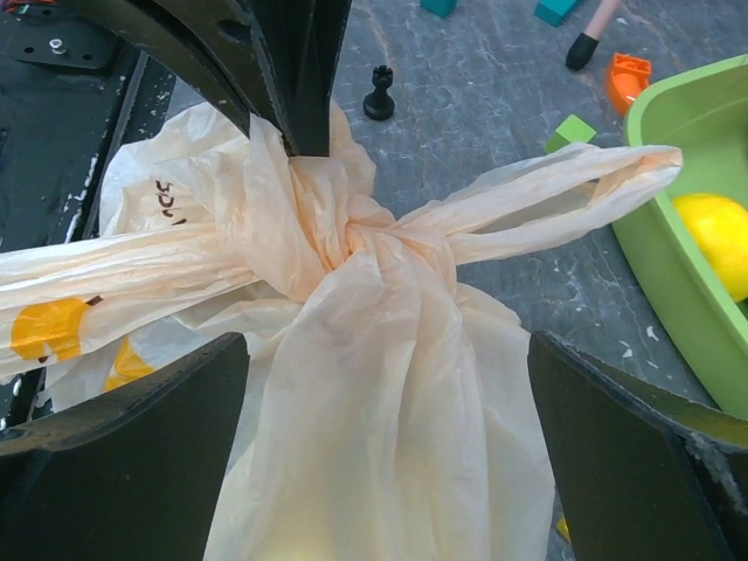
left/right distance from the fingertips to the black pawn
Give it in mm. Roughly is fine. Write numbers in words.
Eight millimetres to the left

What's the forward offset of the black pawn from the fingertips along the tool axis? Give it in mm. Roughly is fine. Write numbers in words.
Two hundred sixty-six millimetres

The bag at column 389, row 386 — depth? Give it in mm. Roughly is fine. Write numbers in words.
One hundred seventy millimetres

